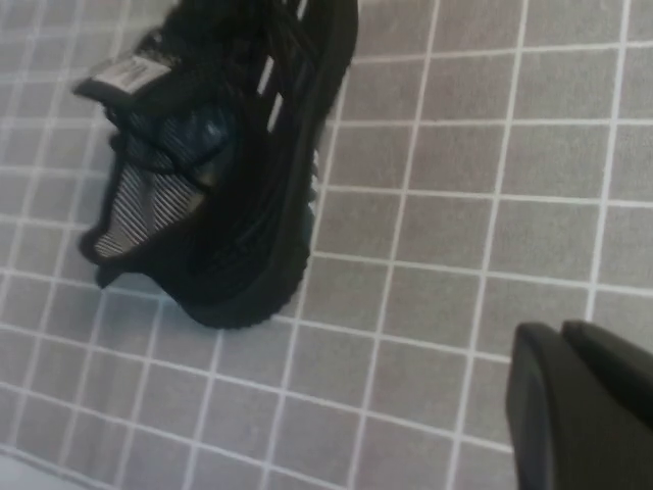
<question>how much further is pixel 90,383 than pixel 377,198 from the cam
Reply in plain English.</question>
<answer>Compared with pixel 377,198, pixel 90,383 is farther from the lens by 0.06m.</answer>
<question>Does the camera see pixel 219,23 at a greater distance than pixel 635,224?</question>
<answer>Yep</answer>
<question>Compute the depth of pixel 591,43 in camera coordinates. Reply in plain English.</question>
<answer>From where the picture was taken, pixel 591,43 is about 0.30m away.</answer>
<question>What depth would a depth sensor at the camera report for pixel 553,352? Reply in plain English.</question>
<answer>The distance between the lens and pixel 553,352 is 0.10m.</answer>
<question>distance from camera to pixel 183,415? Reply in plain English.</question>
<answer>The scene depth at pixel 183,415 is 0.36m.</answer>
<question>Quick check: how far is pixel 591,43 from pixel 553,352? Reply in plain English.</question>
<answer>In the real scene, pixel 591,43 and pixel 553,352 are separated by 0.25m, point to point.</answer>
